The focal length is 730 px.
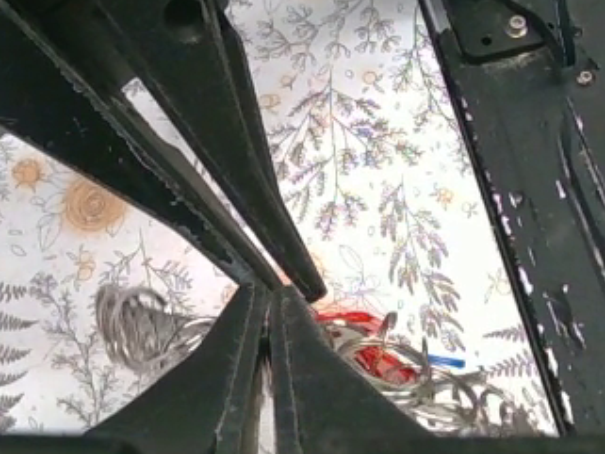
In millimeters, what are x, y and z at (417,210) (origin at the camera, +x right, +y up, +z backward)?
(68, 10, -439)

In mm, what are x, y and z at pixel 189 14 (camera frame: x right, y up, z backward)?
(-22, 41, -139)

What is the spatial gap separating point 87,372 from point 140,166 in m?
0.305

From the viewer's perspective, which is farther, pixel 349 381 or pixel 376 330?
pixel 376 330

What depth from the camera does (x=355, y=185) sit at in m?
0.450

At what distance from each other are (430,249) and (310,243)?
71mm

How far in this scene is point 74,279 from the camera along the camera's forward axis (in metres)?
0.448

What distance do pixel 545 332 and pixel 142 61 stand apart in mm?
323

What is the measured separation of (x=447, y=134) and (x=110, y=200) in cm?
21.7

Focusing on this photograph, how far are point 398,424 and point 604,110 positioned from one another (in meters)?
0.412

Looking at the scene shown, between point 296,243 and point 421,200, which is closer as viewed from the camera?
point 296,243

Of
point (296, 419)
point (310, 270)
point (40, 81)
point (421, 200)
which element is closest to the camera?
point (296, 419)

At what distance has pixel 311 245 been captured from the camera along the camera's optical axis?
43.8cm

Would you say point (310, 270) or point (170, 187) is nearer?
point (170, 187)

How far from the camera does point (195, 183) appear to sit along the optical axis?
0.159 meters

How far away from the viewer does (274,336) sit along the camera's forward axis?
0.117 m

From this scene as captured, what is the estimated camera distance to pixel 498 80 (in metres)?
0.463

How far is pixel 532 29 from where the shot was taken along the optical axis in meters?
0.464

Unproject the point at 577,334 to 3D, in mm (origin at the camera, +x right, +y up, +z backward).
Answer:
(148, -58, -400)

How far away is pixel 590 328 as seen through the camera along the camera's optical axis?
400mm

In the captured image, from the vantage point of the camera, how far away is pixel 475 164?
450mm

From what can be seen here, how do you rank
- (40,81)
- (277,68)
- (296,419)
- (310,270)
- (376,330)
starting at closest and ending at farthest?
(296,419), (40,81), (310,270), (376,330), (277,68)

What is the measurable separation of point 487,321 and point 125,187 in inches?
11.75
